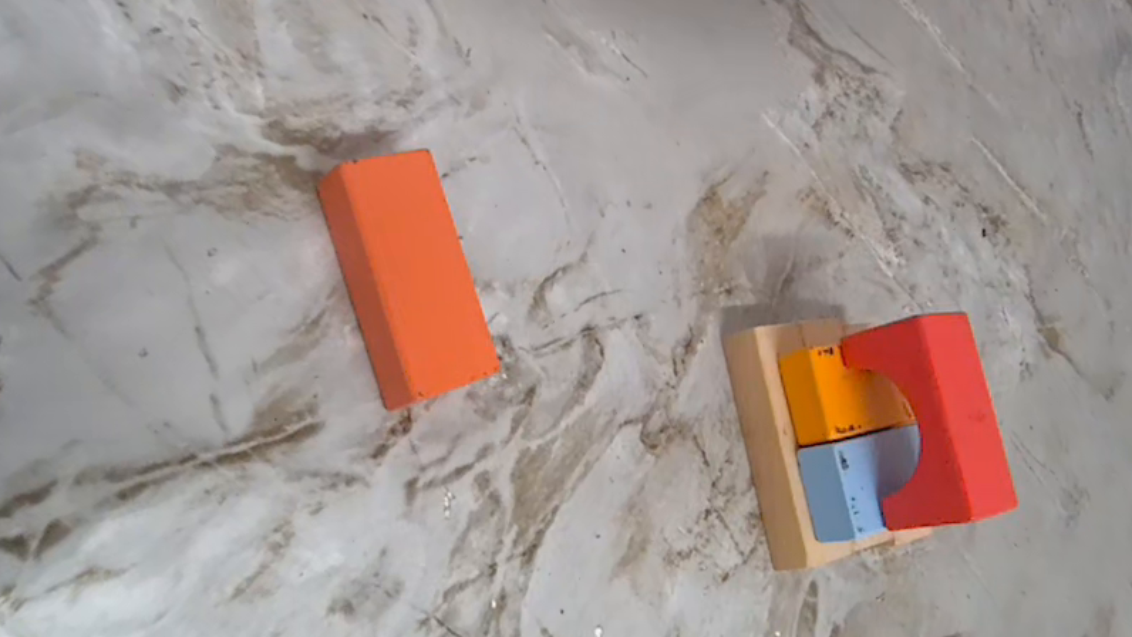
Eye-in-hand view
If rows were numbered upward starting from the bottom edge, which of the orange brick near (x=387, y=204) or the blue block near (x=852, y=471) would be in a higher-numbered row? the orange brick
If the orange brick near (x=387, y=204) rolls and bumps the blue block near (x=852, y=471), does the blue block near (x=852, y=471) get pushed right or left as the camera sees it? right
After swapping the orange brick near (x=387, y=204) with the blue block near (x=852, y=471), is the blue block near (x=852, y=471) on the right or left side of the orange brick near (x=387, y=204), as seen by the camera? left
